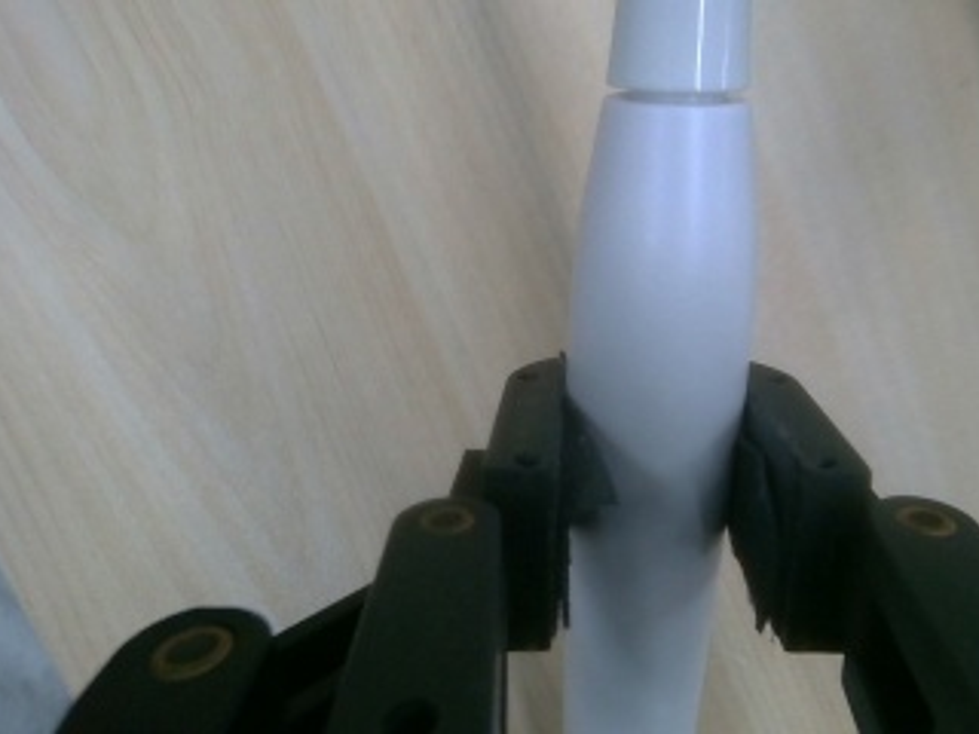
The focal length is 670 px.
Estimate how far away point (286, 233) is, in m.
0.142
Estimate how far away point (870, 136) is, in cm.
14.5
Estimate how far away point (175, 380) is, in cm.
14.5
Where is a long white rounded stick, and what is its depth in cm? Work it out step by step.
Pixel: (662, 295)
Edges: (570, 360), (744, 374)
Apparent size = sqrt((744 - 570)^2 + (374 - 360)^2) = 175 px
Actual size: about 2.2 cm
Distance = focal length * actual size / apparent size = 670 * 2.2 / 175 = 8.4 cm
